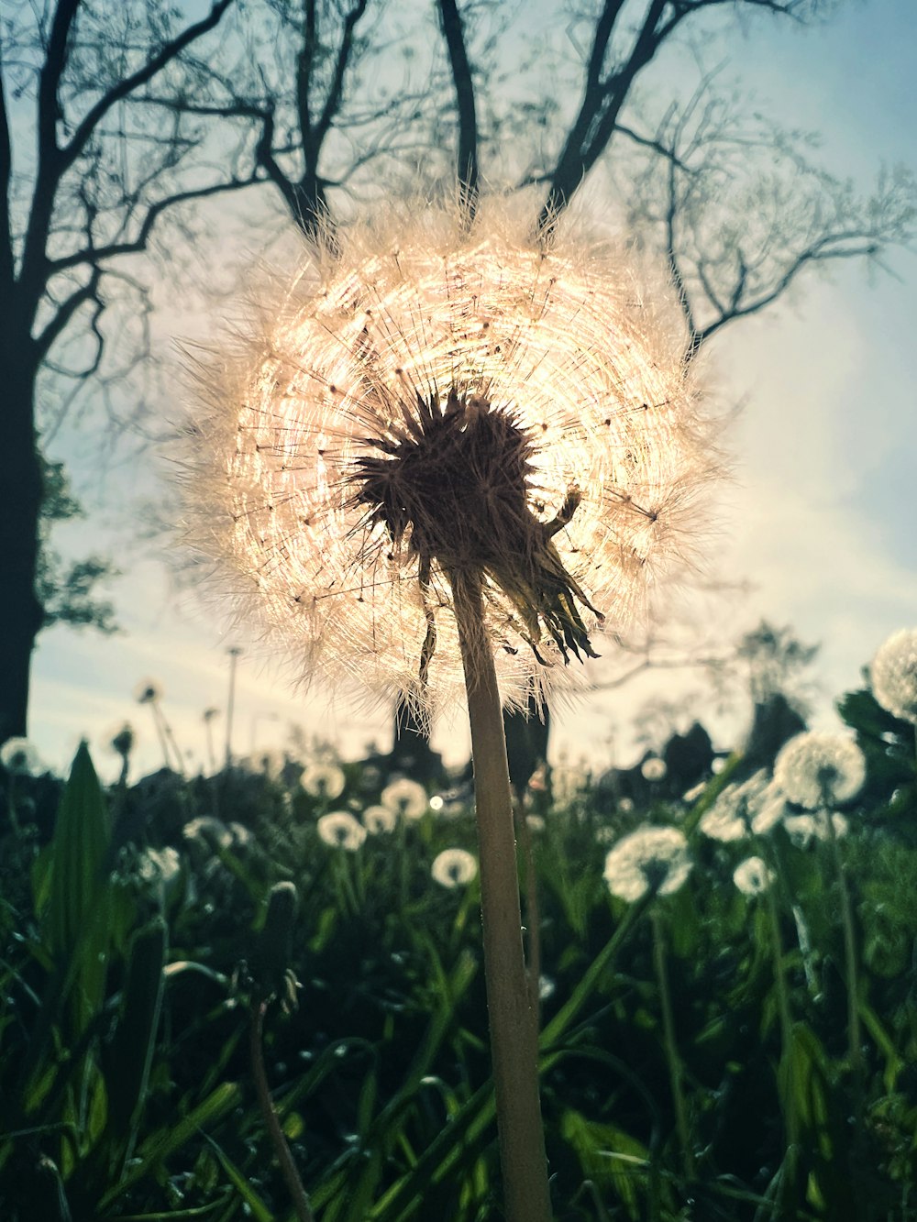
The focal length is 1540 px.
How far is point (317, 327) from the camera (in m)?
0.41
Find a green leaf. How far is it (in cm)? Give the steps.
Pixel: (138, 1031)
Opposite edges: (125, 1159), (157, 917)
Apparent size = √((157 − 125)² + (1159 − 917)²) = 244 px
Physical size ≈ 7.0 cm
Distance = focal length × physical size ÷ apparent size = 1540 × 7.0 ÷ 244 = 44.2 cm
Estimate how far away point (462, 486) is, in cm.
37.4
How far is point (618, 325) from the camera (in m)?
0.42
